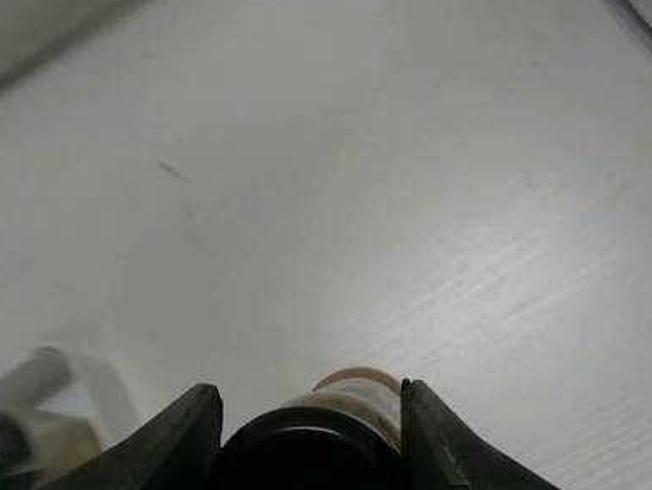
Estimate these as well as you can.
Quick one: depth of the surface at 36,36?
467 mm

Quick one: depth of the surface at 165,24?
466 mm

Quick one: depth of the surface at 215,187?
411 mm

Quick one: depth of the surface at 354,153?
395 mm

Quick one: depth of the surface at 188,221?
408 mm

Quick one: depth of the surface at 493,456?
96 mm

